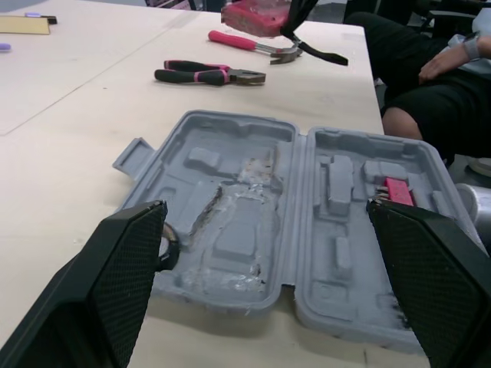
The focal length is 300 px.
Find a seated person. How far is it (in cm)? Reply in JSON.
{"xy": [430, 68], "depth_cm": 87.4}
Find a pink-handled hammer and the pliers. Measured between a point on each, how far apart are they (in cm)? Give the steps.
Pink-handled hammer: pixel (245, 44), depth ≈ 52.6 cm
Pliers: pixel (208, 75), depth ≈ 40.9 cm
Gap in the image plane ≈ 11.1 cm
Depth gap = 52.6 - 40.9 = 11.7 cm
Total distance = √(gap in the image plane² + depth gap²) = √(11.1² + 11.7²) = 16.1 cm
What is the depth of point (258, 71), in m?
0.46
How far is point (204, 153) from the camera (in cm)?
26.0
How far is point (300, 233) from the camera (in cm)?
20.2
